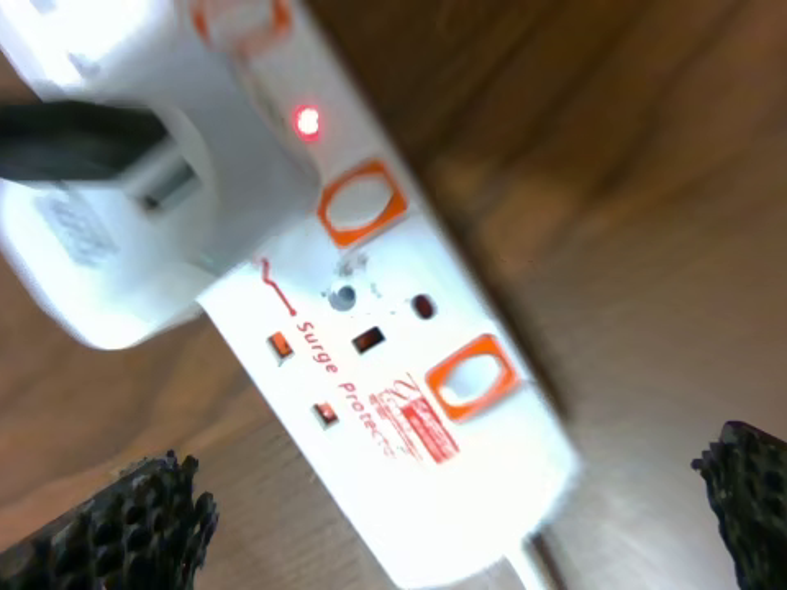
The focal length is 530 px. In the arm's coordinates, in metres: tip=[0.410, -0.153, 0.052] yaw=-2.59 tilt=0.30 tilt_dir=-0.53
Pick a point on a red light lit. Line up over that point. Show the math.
Red light lit: at (309, 120)
Spot straight below the gripper: (456, 398)
Error right in the image ≈ -0.037 m
Error up in the image ≈ 0.071 m
Image right, in the arm's axes = (cos(yaw), sin(yaw)) = (cos(-2.59), sin(-2.59)) = (-0.852, -0.524)
Image up, in the arm's axes = (-sin(yaw), cos(yaw)) = (0.524, -0.852)
Move = error right · image right + error up · image up = -0.037 · (-0.852, -0.524) + 0.071 · (0.524, -0.852) = (0.069, -0.041) m
New position = tip + move = (0.410, -0.153) + (0.069, -0.041) = (0.479, -0.194) m
Distance to move = √(0.069² + (-0.041)²) = 0.080 m
Already lined up (within 0.02 m)? 0.080 ≥ 0.02, so no
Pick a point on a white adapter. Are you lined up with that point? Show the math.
White adapter: at (92, 246)
Spot straight below the gripper: (456, 398)
Error right in the image ≈ -0.071 m
Error up in the image ≈ 0.041 m
Image right, in the arm's axes = (cos(yaw), sin(yaw)) = (cos(-2.59), sin(-2.59)) = (-0.852, -0.524)
Image up, in the arm's axes = (-sin(yaw), cos(yaw)) = (0.524, -0.852)
Move = error right · image right + error up · image up = -0.071 · (-0.852, -0.524) + 0.041 · (0.524, -0.852) = (0.082, 0.002) m
New position = tip + move = (0.410, -0.153) + (0.082, 0.002) = (0.492, -0.151) m
Distance to move = √(0.082² + 0.002²) = 0.082 m
Lined up (within 0.02 m)? 0.082 ≥ 0.02, so no
